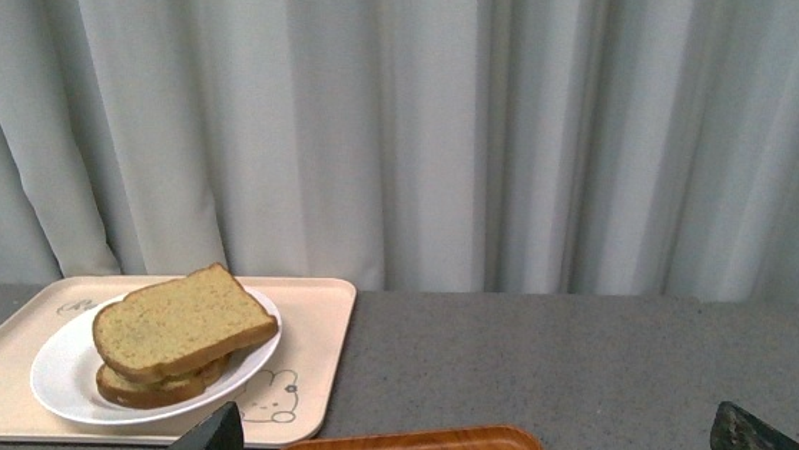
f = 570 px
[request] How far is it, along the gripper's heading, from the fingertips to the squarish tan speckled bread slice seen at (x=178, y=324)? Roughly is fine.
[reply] 335 millimeters
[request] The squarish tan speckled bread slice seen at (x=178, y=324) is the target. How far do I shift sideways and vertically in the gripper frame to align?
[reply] 218 millimeters left, 206 millimeters down
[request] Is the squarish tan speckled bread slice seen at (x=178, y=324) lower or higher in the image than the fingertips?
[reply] higher
